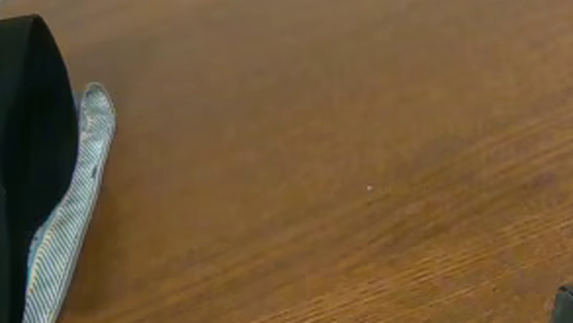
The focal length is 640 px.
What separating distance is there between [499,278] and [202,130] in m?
0.183

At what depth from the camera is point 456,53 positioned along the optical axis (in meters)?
0.367

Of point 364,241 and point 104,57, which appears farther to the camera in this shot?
point 104,57

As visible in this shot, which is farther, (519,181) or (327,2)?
(327,2)

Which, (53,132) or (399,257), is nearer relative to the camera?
(399,257)

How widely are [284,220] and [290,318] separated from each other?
0.172ft

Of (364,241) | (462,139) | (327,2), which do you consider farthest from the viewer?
(327,2)

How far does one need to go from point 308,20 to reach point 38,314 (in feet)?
0.818

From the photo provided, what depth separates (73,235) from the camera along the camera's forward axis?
0.319 metres

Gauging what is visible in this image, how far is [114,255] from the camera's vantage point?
32.1 centimetres

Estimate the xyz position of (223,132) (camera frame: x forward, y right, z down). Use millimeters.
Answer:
(366, -37, -17)

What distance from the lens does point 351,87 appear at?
0.368 meters

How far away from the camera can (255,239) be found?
308 millimetres

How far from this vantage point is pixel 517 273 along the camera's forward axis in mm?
267

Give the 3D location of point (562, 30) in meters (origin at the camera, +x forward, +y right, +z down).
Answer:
(0.360, 0.154, -0.074)

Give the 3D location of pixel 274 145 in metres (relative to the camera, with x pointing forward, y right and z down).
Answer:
(0.349, -0.007, -0.009)

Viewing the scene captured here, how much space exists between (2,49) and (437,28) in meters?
0.252

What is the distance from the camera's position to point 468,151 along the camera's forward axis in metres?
0.315

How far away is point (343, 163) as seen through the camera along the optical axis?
1.078 feet

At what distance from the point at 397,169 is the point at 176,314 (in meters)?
0.125

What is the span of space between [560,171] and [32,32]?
277 millimetres

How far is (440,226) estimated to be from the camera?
291mm

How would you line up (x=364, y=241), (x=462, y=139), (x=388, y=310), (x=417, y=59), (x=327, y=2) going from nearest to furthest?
(x=388, y=310), (x=364, y=241), (x=462, y=139), (x=417, y=59), (x=327, y=2)
